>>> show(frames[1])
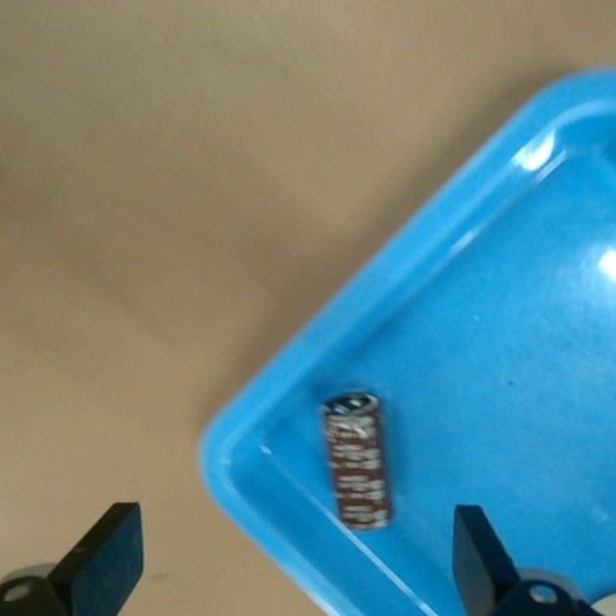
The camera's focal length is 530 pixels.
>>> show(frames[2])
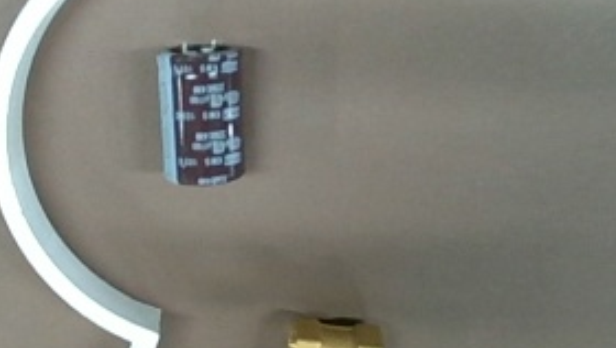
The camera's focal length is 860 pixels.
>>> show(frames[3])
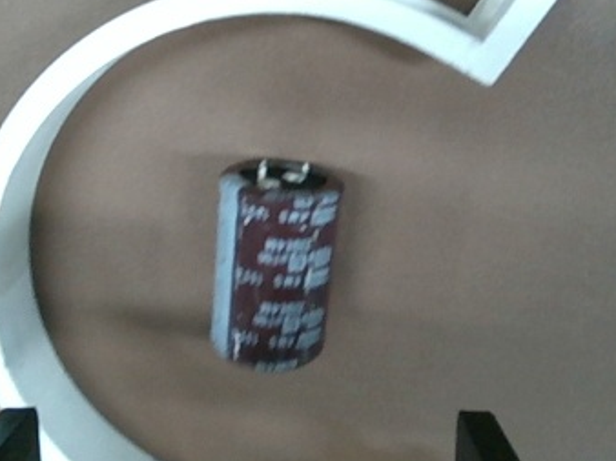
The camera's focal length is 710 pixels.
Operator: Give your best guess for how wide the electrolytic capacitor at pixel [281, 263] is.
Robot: 0.028 meters.
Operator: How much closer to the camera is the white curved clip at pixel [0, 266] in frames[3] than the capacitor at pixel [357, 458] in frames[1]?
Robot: 0.069 meters.
